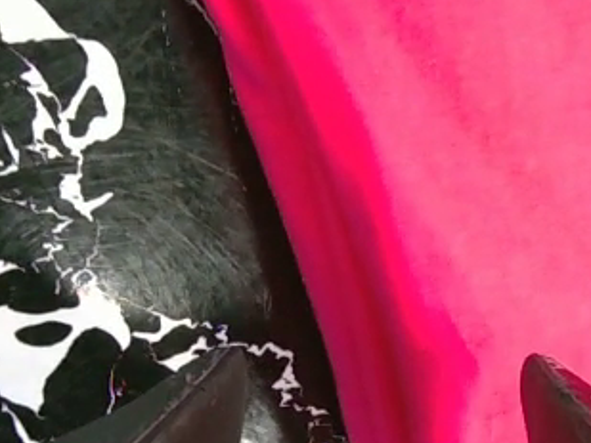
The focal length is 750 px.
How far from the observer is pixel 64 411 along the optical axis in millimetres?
155

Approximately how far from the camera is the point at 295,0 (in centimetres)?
15.5

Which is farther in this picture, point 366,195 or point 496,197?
point 496,197

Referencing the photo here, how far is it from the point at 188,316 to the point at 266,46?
60mm

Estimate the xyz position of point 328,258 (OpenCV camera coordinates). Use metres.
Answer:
(0.007, 0.008, 0.159)

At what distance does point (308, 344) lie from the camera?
18.1 cm

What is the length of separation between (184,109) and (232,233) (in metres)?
0.03

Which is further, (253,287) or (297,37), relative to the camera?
(253,287)

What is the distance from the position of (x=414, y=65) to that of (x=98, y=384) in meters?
0.10

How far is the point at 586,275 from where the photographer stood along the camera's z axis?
18.2cm

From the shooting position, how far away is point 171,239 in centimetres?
16.6

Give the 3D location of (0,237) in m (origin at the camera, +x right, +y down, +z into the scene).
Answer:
(-0.056, 0.004, 0.151)

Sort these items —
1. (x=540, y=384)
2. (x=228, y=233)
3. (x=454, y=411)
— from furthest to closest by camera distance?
(x=228, y=233)
(x=454, y=411)
(x=540, y=384)

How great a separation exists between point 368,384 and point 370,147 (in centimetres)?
5.0

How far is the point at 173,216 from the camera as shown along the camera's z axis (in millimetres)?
167

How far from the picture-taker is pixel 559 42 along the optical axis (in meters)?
0.19

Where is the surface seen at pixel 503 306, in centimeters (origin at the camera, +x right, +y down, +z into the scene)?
(4.8, 2.0, 16.8)

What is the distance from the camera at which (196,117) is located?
170mm

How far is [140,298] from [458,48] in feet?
0.30

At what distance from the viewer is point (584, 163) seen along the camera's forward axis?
7.36 inches

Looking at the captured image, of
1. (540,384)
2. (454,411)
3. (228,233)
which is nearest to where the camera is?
(540,384)

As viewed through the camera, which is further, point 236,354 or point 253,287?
point 253,287

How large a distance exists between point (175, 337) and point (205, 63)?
2.39 inches
